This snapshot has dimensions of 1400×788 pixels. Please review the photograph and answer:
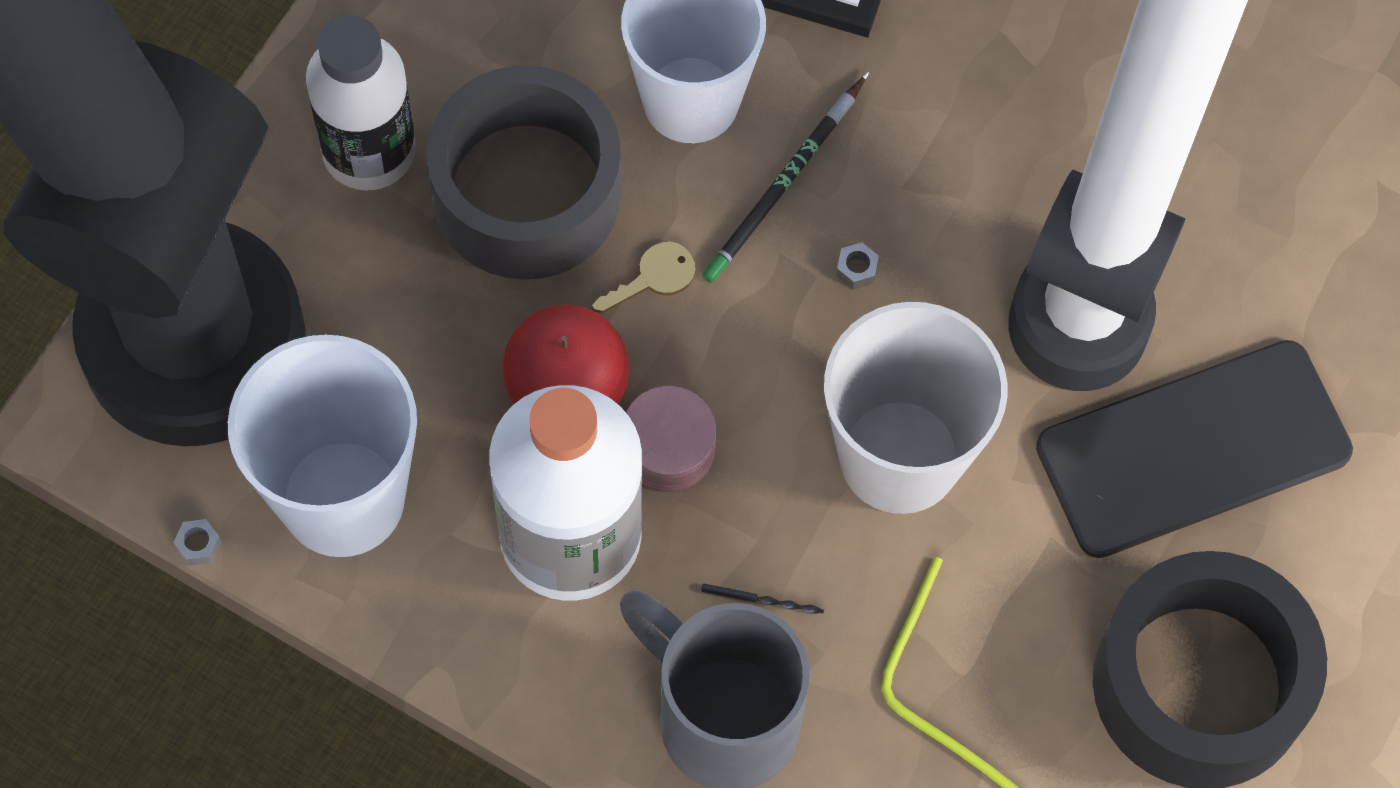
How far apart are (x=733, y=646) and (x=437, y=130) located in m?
0.30

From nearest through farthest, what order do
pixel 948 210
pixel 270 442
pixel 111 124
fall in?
pixel 111 124
pixel 270 442
pixel 948 210

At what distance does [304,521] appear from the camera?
4.778ft

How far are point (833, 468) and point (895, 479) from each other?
86mm

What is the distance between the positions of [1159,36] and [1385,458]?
1.213 ft

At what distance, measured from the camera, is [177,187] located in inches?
53.34

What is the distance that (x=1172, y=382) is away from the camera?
1566 mm

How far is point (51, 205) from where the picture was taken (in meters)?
1.34

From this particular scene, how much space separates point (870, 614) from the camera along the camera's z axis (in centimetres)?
152.8

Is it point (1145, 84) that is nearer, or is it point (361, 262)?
point (1145, 84)

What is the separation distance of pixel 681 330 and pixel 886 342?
0.12 metres

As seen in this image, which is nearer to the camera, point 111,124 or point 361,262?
point 111,124

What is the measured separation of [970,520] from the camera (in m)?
1.55

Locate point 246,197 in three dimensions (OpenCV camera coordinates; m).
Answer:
(-0.230, -0.100, 1.601)

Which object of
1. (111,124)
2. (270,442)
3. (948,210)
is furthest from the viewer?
(948,210)

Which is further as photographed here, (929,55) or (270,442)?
(929,55)

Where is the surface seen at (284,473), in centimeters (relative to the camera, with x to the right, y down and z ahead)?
(-20.2, 3.9, 153.4)

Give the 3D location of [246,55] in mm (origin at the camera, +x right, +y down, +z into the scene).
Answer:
(-345, -257, 2396)

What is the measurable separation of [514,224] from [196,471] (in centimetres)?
19.8

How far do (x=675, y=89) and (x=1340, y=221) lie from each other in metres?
0.35

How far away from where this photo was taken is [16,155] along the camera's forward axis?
2363 millimetres

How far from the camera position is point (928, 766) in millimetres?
1501

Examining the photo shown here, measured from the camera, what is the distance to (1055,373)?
1553 mm
